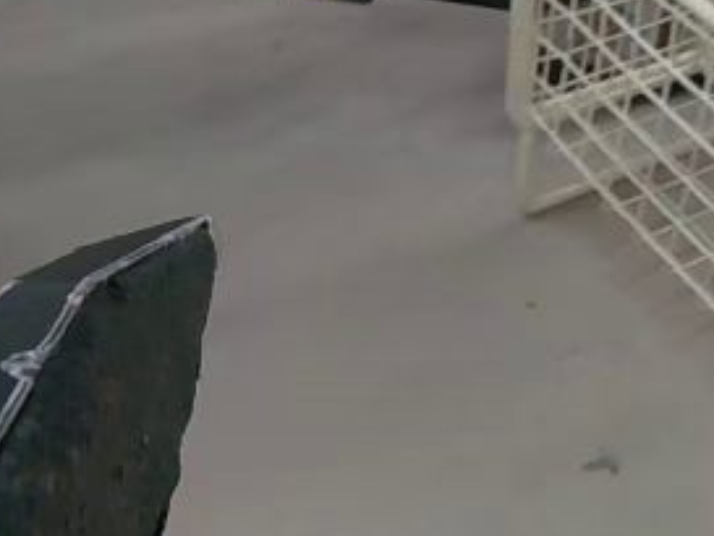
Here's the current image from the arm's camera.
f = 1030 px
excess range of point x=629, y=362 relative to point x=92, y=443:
18.9 cm
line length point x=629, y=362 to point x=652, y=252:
4.1 cm
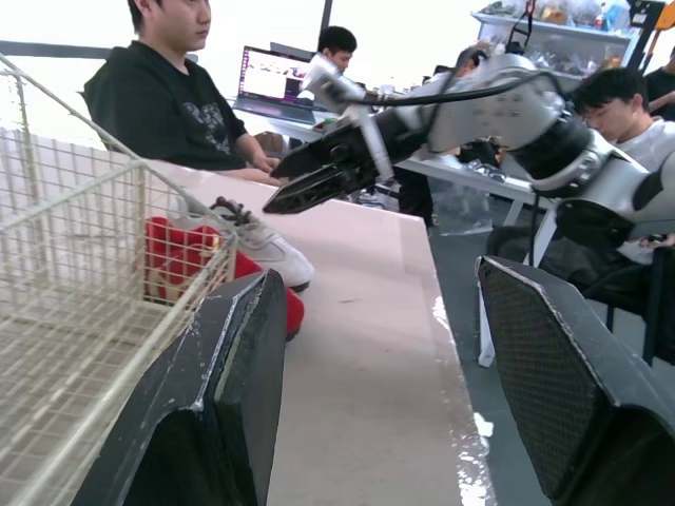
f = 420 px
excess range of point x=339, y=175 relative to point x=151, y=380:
28.1 cm
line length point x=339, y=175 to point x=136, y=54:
86.2 cm
